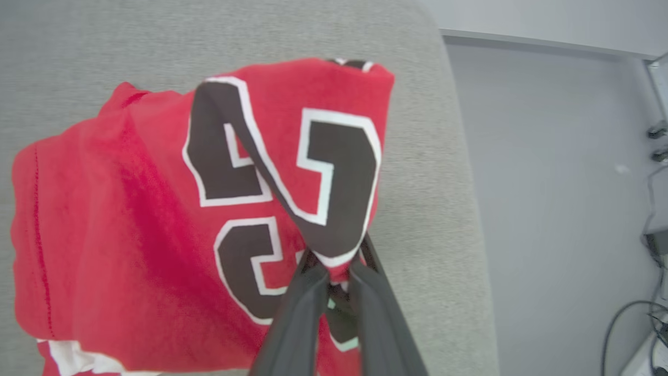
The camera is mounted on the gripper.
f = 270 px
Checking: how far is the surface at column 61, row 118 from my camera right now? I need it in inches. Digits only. 8.4
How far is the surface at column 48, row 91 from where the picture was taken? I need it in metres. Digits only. 0.222
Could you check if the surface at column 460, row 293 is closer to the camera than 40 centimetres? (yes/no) Yes.
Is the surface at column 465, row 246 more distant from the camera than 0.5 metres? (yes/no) No.
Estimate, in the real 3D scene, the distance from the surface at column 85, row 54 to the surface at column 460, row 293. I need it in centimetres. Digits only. 37.1
